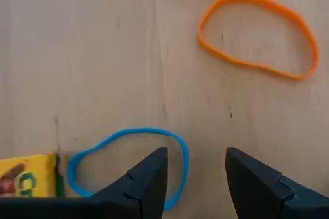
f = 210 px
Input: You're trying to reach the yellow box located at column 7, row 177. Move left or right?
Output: left
